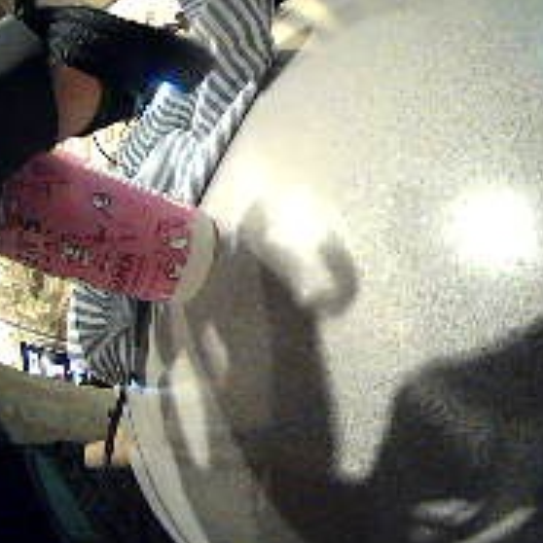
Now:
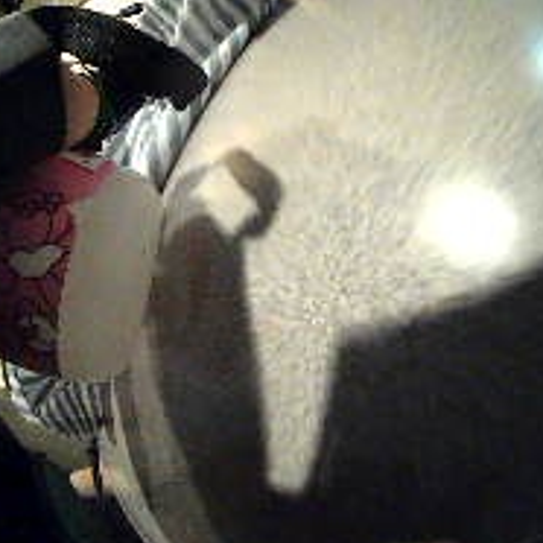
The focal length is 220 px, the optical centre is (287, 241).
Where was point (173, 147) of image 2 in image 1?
[205, 175]
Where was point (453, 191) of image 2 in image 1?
[296, 207]
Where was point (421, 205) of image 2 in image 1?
[287, 212]
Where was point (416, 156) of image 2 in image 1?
[292, 194]
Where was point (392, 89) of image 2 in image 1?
[296, 161]
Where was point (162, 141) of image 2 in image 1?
[197, 164]
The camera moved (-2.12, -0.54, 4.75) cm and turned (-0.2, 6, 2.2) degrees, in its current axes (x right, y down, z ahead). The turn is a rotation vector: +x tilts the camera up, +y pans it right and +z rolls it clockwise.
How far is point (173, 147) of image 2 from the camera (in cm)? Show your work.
In image 1: (205, 175)
Lens distortion: too large to triangulate
Depth by eye: about 9.1 cm
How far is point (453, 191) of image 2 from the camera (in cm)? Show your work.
In image 1: (296, 207)
Lens distortion: too large to triangulate
Depth by eye: about 1.9 cm
